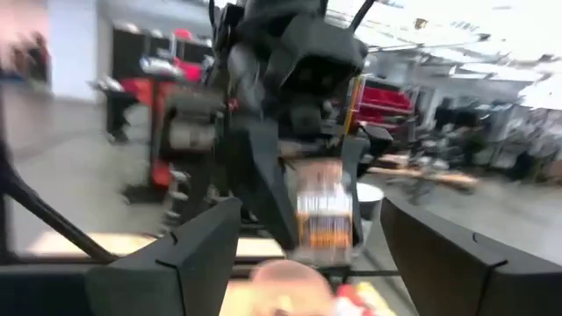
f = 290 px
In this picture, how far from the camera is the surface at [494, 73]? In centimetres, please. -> around 496.1 cm
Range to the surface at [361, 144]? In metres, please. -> around 0.216 m
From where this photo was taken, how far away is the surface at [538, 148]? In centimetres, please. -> around 535.9 cm
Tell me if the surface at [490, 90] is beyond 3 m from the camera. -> yes
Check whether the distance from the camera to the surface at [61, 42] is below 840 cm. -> yes
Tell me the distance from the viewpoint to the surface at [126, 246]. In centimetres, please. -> around 73.3 cm
